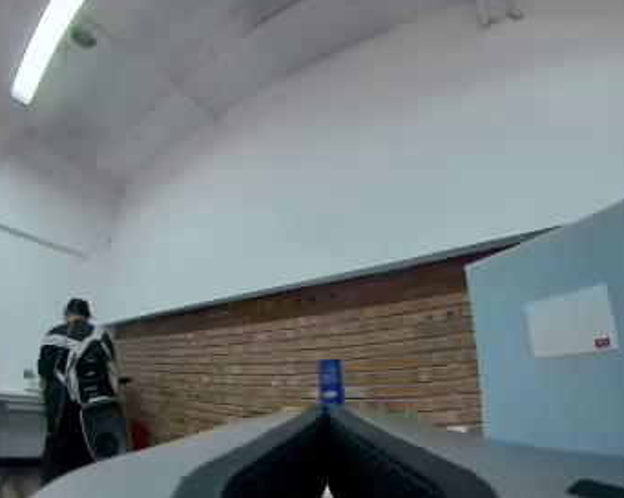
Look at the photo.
**Question:** Tell me the distance from the camera to the surface at (447,228).
Options: 467 millimeters | 997 millimeters | 2130 millimeters | 218 millimeters
**Answer:** 997 millimeters

**Question:** How far is the surface at (353,61) away from the file holder @ (327,382)?
Options: 1913 millimeters | 1330 millimeters
**Answer:** 1913 millimeters

**Question:** Identify whichever of the surface at (427,84) and the file holder @ (327,382) lies farther from the camera.
Options: the file holder @ (327,382) | the surface at (427,84)
**Answer:** the surface at (427,84)

**Question:** What's the depth of the surface at (506,48) in this frame?
Options: 659 millimeters | 1102 millimeters
**Answer:** 1102 millimeters

**Question:** Which one's nearer, the surface at (283,35) or the surface at (369,405)?
Options: the surface at (369,405) | the surface at (283,35)
**Answer:** the surface at (369,405)

**Question:** Measure the surface at (283,35) to the surface at (260,196), straight line.
Options: 618 millimeters | 1222 millimeters | 312 millimeters
**Answer:** 1222 millimeters

